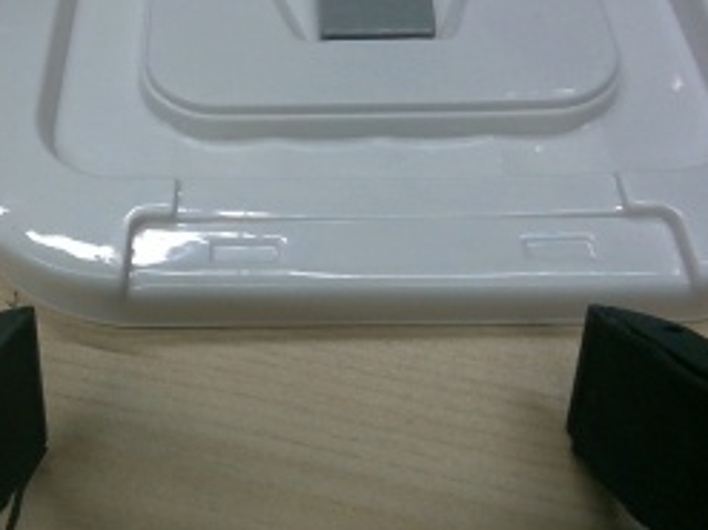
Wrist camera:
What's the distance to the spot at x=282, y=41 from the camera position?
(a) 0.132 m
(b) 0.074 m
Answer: a
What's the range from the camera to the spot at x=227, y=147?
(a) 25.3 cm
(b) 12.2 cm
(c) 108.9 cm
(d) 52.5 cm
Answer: b
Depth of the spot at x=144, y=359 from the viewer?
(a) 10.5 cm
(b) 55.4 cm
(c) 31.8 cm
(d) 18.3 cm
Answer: a
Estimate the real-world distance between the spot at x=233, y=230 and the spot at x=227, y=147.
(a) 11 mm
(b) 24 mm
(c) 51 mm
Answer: b
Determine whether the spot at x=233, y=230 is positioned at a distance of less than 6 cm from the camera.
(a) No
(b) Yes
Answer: a
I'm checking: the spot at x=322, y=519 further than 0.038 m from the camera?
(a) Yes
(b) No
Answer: a
